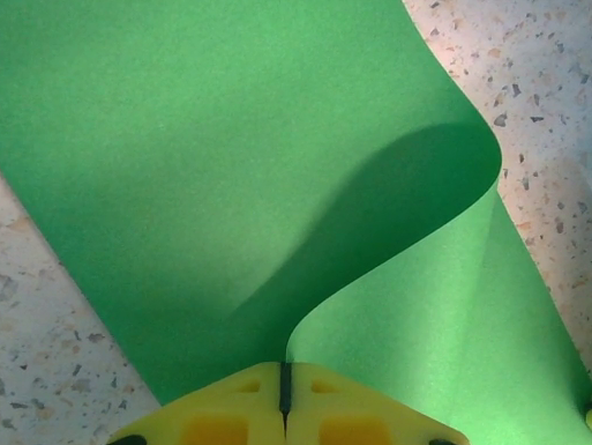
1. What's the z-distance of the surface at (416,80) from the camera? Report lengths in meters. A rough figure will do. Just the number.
0.11
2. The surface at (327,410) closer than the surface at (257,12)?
Yep.
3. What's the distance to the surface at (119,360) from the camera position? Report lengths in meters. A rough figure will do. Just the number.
0.09
